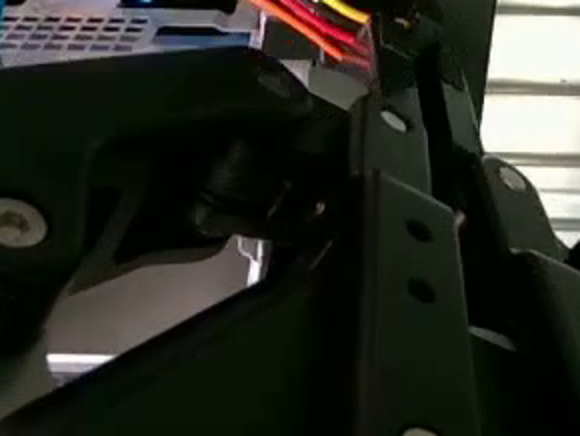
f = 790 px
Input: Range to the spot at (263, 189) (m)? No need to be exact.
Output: 0.11 meters.
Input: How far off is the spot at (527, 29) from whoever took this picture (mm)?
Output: 347 millimeters.
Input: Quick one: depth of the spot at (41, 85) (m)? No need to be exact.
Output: 0.09 meters.
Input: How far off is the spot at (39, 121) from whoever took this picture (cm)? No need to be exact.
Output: 9 centimeters.
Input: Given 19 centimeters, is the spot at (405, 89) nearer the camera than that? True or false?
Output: True.
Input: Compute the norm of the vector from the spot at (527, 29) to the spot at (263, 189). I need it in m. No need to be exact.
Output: 0.27 meters.
